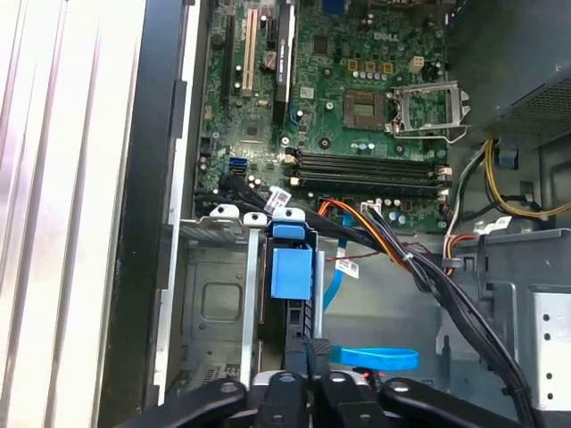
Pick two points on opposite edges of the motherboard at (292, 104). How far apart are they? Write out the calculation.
True size: about 24.1 cm
Endpoints: (204, 97), (450, 118)
Apparent size = sqrt((450 - 204)^2 + (118 - 97)^2) = 247 px
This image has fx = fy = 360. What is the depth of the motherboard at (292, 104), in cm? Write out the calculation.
Depth = focal length * true size / apparent size = 360 * 24.1 / 247 = 35.1 cm
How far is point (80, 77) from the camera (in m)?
0.355
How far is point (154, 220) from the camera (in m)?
0.168
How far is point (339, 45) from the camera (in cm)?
36.1
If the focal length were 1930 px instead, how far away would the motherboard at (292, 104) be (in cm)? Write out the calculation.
Depth = focal length * true size / apparent size = 1930 * 24.1 / 247 = 188.3 cm
